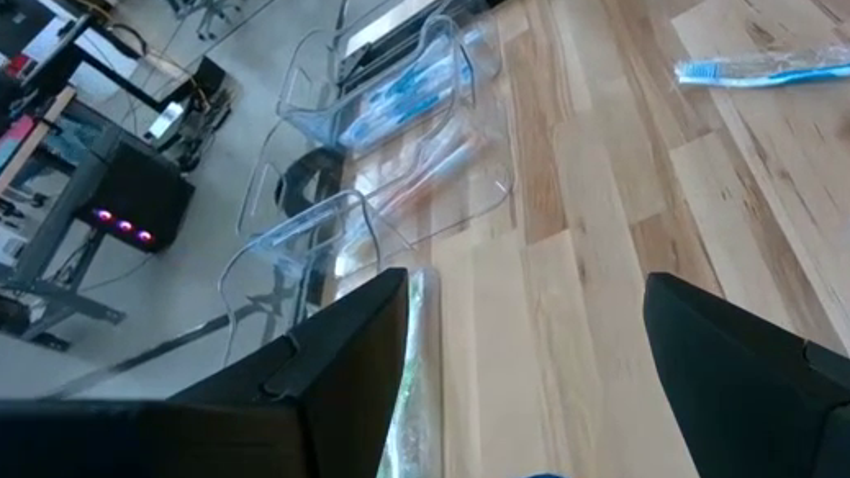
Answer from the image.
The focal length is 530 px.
How far is the whitish toothbrush located at <703, 71> from where the fingertips are? Report lengths in metres. No need to be exact.
Answer:
0.37
